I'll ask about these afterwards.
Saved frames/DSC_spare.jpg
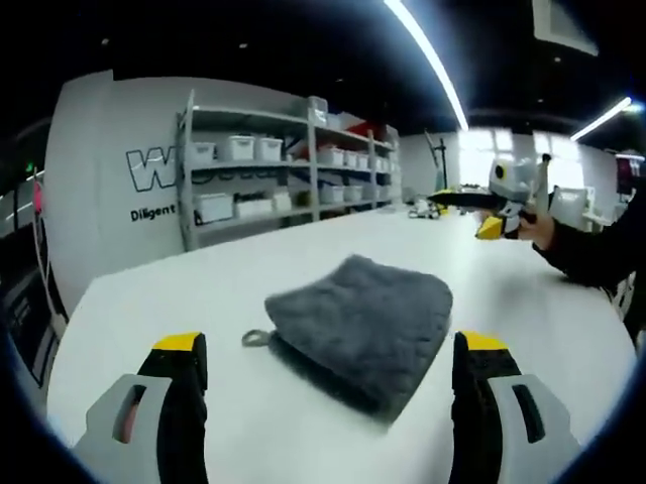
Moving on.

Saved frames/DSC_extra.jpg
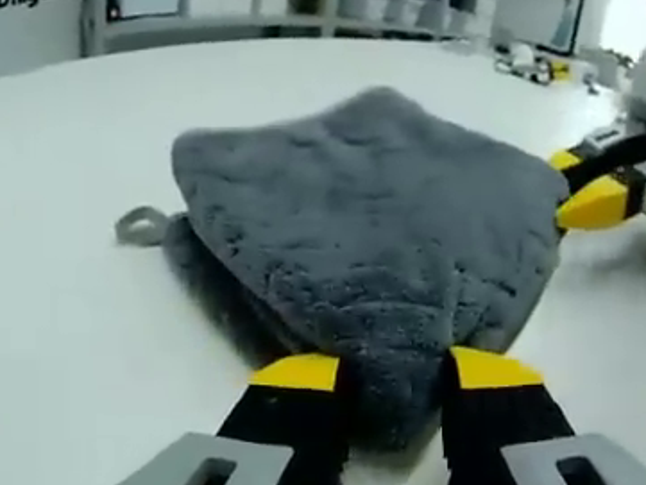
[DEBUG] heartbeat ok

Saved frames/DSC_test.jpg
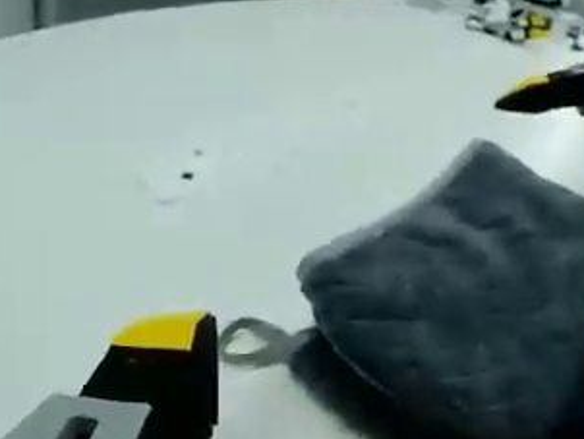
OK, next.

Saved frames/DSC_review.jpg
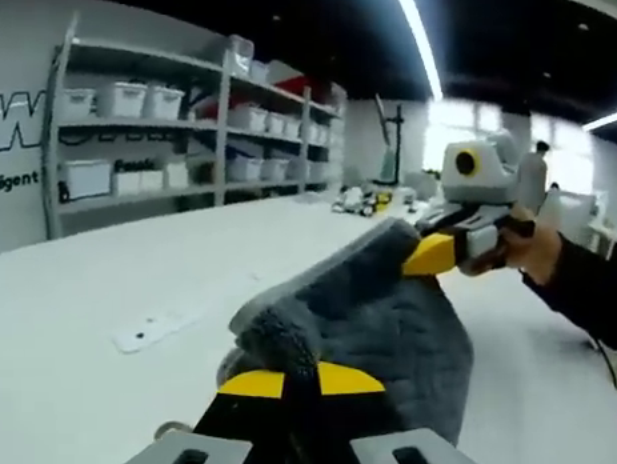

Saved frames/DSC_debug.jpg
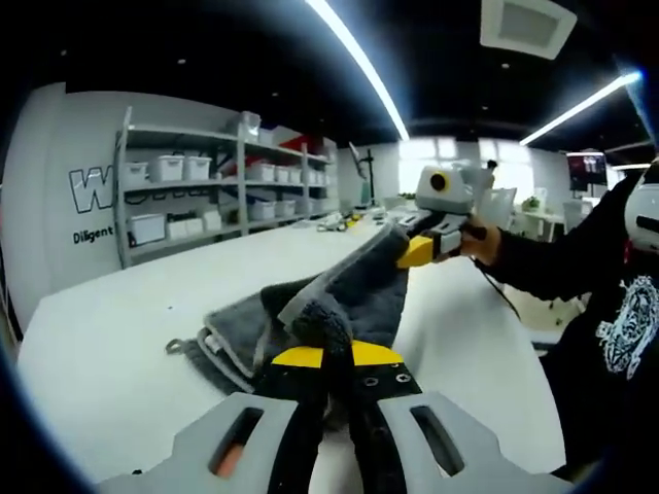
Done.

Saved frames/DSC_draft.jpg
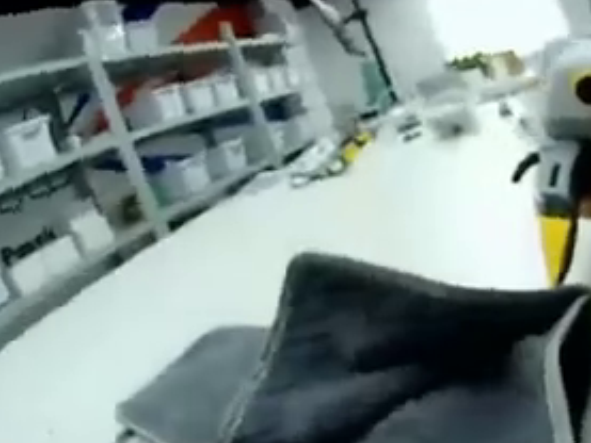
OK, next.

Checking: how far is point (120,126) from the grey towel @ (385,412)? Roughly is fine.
roughly 268 cm
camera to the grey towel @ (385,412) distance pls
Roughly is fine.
22 cm, roughly.
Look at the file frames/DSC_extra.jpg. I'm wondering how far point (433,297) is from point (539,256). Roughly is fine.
Around 8 cm.
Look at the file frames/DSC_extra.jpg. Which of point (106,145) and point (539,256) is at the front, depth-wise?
That's point (539,256).
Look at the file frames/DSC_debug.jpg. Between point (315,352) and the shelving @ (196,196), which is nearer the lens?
Point (315,352) is in front.
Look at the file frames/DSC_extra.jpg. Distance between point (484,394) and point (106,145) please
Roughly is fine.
33 cm
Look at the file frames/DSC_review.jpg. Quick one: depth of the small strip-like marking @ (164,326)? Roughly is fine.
Approximately 30 cm.
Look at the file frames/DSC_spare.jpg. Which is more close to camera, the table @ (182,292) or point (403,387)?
Going with point (403,387).
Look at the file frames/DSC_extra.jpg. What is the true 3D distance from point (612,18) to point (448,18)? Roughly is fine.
Around 302 cm, point to point.
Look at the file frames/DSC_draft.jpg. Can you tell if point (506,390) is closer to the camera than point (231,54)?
Yes.
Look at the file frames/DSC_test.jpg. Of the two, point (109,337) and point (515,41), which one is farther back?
It would be point (515,41).
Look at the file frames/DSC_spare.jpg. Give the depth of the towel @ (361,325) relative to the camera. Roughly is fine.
About 19 cm from the camera.
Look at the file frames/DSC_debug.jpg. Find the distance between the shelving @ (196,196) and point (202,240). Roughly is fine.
Approximately 60 cm.
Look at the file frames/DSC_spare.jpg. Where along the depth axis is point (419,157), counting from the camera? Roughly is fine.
Around 524 cm.
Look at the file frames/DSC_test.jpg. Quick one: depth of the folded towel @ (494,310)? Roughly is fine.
16 cm, roughly.
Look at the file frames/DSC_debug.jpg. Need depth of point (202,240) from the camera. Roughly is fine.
Somewhere near 258 cm.
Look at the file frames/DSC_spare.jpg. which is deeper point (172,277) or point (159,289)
I think point (172,277).
